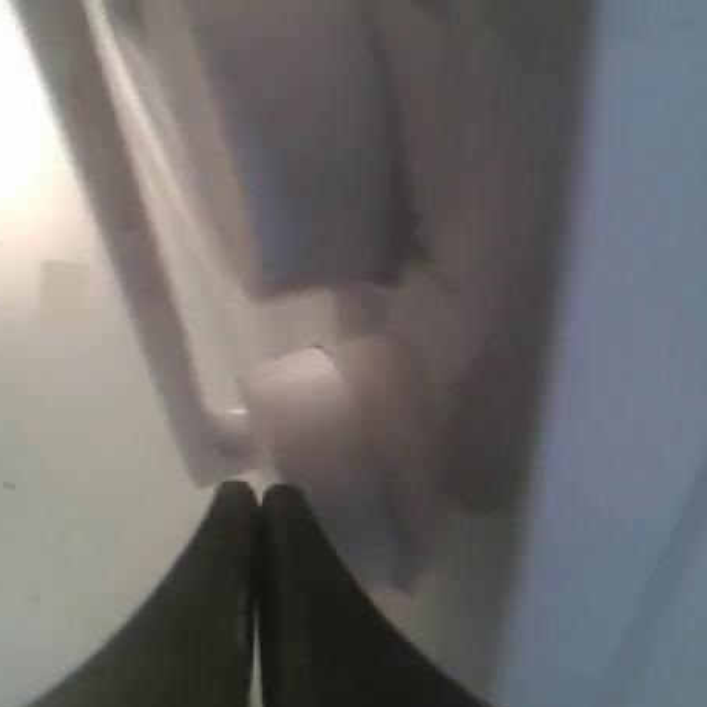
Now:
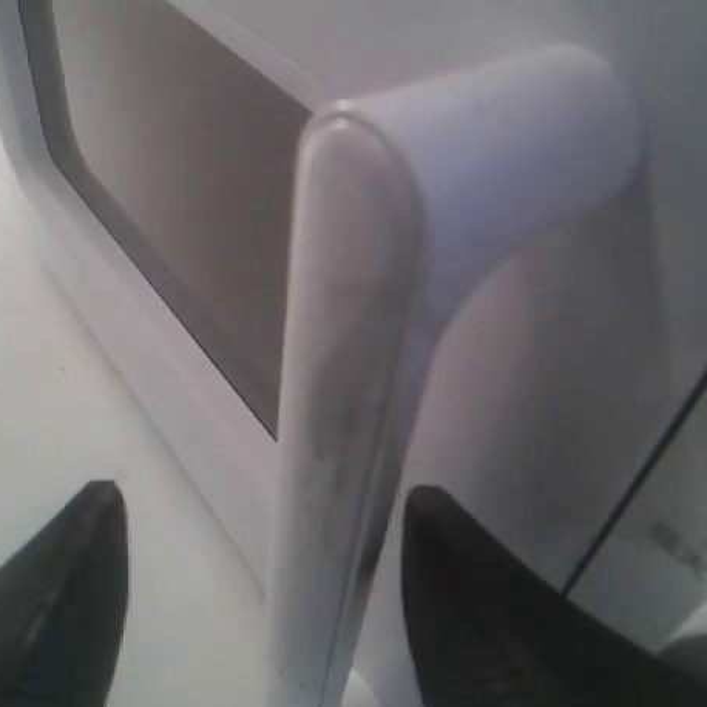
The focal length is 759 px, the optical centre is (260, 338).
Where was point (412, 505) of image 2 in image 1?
on the gripper
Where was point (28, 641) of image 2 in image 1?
on the gripper
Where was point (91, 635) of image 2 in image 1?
on the gripper
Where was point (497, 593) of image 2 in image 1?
on the gripper
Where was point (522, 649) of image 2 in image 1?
on the gripper
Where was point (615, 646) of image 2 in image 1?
on the gripper
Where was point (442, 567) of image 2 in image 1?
on the gripper
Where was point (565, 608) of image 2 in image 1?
on the gripper
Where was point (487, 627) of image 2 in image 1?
on the gripper
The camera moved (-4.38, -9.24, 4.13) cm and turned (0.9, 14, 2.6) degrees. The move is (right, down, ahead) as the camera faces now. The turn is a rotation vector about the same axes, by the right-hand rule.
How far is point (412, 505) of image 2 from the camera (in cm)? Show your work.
Same point in image 1: it moves with the camera, so can't triangulate
Estimated depth: about 11.0 cm
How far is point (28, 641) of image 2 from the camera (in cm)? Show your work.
Same point in image 1: it moves with the camera, so can't triangulate
Estimated depth: about 7.4 cm
